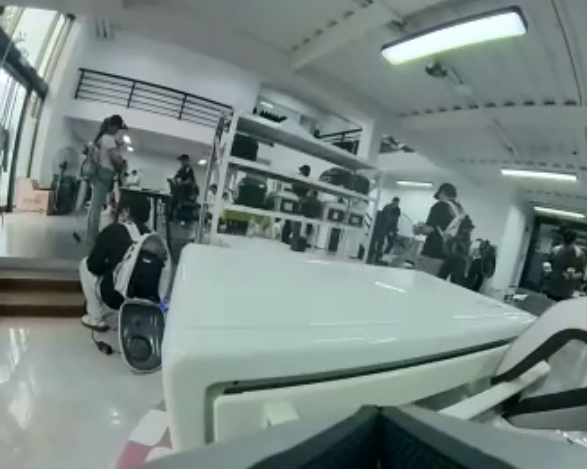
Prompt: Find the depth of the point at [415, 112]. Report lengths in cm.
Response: 360.1cm.

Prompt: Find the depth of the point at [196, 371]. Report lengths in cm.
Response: 11.5cm.

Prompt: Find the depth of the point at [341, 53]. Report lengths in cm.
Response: 269.6cm.

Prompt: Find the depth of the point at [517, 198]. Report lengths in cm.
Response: 368.6cm.

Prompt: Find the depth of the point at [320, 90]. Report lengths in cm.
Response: 329.9cm.

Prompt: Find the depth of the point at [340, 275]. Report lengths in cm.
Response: 29.9cm.

